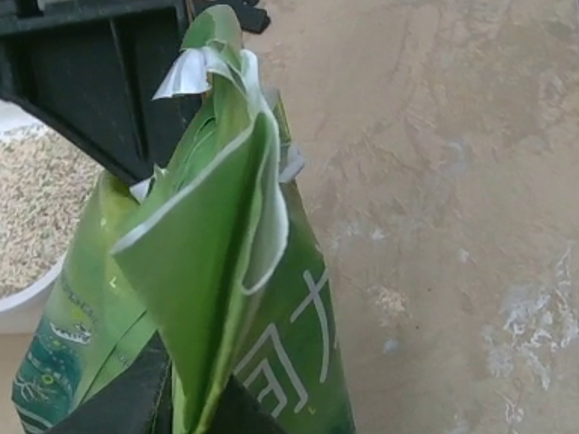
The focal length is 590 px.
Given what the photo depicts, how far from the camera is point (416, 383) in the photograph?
32.6cm

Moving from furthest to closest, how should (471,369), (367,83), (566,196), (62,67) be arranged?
(367,83)
(566,196)
(471,369)
(62,67)

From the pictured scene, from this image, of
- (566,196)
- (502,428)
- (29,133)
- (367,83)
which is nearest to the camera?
(502,428)

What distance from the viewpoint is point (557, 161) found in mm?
379

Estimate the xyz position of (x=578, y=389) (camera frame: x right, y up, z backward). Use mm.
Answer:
(141, -85, -303)

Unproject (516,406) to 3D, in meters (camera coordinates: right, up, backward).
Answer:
(0.113, -0.095, -0.306)

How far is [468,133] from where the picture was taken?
41.1cm

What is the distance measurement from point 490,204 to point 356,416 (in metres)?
0.154

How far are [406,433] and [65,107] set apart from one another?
0.235 metres

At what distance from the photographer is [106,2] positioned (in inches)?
7.18

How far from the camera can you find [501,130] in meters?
0.405

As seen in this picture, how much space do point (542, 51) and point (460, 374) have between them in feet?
0.791

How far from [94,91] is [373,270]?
22.6 cm

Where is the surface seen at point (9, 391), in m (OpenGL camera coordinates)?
(-0.201, -0.125, -0.398)

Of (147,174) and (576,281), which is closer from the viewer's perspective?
(147,174)

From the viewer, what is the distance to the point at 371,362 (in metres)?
0.339

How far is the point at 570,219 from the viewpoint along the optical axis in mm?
355

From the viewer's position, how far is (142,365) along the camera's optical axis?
4.25 inches

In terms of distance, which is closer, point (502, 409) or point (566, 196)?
point (502, 409)

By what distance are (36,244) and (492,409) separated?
1.195 ft

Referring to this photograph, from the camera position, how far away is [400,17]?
0.497 meters

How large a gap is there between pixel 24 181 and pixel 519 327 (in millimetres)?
429

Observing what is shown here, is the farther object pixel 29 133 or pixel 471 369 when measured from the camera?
pixel 29 133
